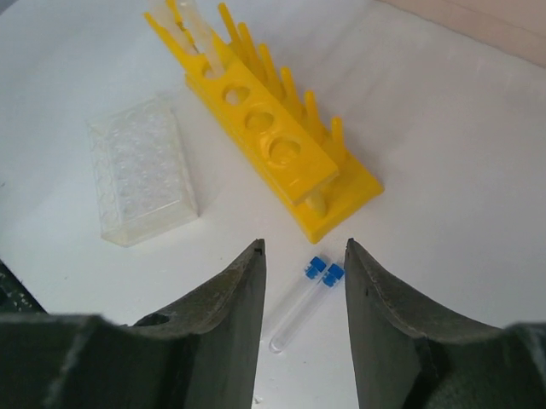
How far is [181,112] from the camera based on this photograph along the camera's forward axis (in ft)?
1.315

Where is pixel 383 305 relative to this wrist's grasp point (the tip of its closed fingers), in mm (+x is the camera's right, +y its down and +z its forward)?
(12, 6, -68)

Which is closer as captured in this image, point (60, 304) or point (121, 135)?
point (60, 304)

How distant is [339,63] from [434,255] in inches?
8.51

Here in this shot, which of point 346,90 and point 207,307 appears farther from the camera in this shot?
point 346,90

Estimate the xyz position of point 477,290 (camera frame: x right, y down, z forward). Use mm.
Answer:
(157, 67, 268)

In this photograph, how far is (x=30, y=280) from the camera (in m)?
0.370

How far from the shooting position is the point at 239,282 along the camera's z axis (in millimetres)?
98

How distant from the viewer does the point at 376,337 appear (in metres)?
0.079

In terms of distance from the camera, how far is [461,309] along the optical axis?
0.267m

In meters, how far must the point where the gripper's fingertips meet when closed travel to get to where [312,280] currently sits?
0.162

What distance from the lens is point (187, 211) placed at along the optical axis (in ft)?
1.128

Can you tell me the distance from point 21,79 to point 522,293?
1.919 feet

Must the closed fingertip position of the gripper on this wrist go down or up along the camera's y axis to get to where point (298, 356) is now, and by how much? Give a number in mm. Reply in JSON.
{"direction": "down", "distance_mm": 102}

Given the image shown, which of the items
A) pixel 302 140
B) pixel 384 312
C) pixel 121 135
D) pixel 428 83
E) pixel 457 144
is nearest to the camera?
pixel 384 312

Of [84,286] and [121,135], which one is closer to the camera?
[84,286]

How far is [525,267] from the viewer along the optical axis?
265 mm

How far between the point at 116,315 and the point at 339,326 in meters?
0.196

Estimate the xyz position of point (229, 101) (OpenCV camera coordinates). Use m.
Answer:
(-0.032, -0.077, 0.281)

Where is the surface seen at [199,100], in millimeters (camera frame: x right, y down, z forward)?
(-77, -111, 401)

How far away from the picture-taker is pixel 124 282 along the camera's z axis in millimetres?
345

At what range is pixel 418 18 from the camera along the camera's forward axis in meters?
0.370

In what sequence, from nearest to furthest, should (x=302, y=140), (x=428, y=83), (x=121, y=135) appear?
(x=302, y=140), (x=428, y=83), (x=121, y=135)

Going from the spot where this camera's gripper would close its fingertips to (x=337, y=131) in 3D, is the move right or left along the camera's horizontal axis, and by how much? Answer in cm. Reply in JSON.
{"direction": "right", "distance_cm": 3.4}

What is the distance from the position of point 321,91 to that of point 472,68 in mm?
148

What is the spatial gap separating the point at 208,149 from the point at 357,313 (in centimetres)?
29.6

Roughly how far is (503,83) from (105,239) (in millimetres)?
387
